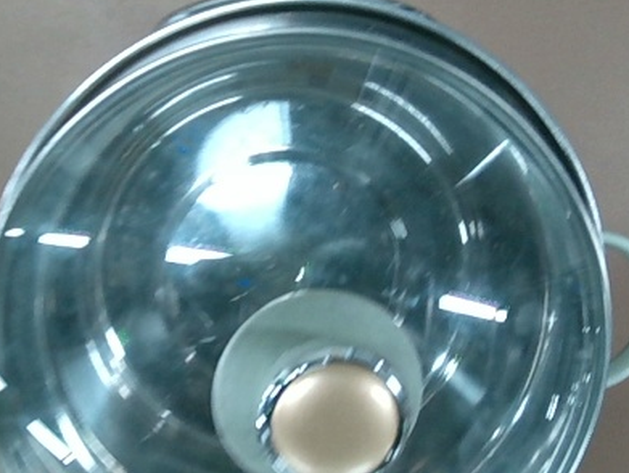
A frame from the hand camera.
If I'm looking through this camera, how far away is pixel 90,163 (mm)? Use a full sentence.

From where the picture was taken, pixel 90,163 is about 227 millimetres away.

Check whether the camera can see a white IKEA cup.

No.

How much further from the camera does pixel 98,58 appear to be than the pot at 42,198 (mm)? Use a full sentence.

The distance from the camera to pixel 98,58 exceeds that to the pot at 42,198 by 118 millimetres.

